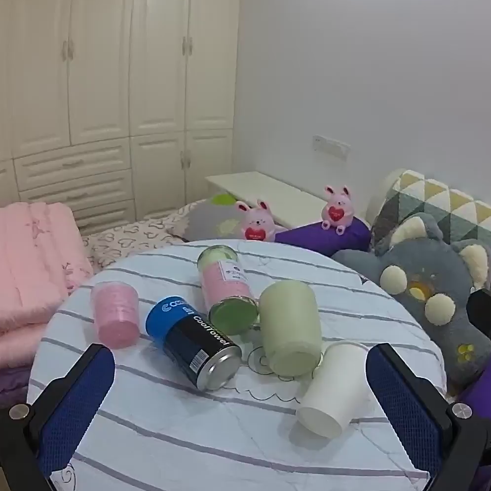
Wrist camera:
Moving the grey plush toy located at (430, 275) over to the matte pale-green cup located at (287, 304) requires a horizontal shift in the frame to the left.
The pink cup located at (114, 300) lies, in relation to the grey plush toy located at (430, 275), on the left side of it in the image.
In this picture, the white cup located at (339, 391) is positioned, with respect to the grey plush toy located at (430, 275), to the left.
